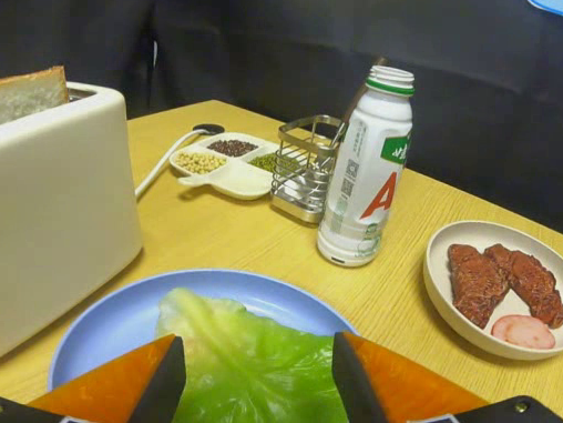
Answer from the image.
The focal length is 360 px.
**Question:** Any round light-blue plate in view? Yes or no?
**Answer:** Yes.

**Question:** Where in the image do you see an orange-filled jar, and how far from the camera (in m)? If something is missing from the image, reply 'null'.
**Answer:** null

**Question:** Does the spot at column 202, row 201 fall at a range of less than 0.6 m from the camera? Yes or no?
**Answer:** Yes.

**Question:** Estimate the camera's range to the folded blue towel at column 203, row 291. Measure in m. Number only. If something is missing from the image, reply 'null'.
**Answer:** null

